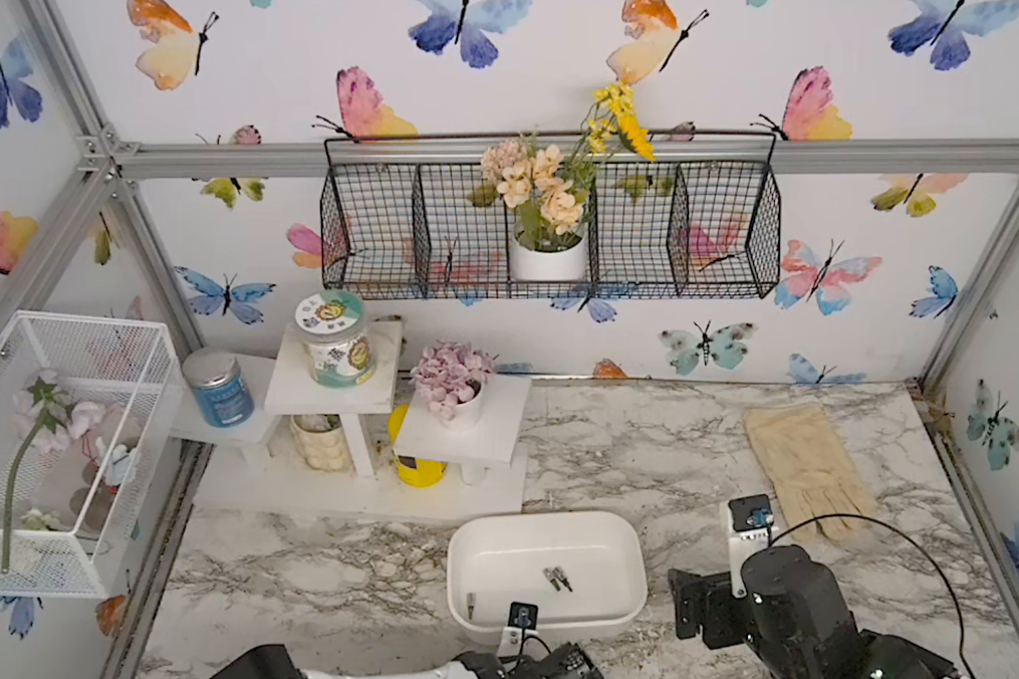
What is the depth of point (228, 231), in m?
1.05
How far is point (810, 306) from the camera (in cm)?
115.5
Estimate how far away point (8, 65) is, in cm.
80.8
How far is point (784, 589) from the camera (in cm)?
58.7
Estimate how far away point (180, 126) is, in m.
0.94
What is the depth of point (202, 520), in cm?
107.1
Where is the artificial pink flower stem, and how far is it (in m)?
(46, 406), 0.753 m
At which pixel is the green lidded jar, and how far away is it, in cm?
(338, 351), 86.5 cm
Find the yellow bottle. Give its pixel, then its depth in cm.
(415, 471), 105.2 cm
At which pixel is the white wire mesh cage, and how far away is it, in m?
(56, 460), 0.766 m
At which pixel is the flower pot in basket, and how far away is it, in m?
(542, 194), 0.825 m
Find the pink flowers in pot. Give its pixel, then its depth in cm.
(450, 379), 88.3 cm
